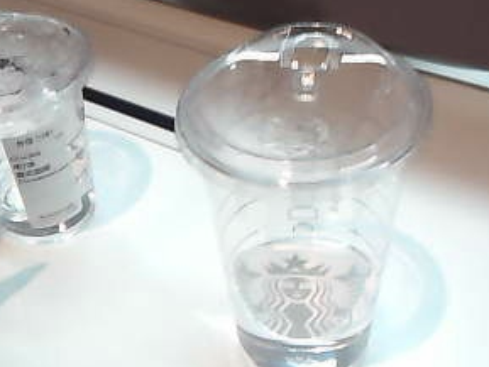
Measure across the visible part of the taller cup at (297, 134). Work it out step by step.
True size: about 14.5 cm
Endpoints: (240, 338), (329, 24)
Size in the image = sqrt((329 - 240)^2 + (338 - 24)^2) = 326 px
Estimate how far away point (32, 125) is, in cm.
39.5
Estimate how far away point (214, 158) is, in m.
0.272
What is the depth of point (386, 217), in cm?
30.0
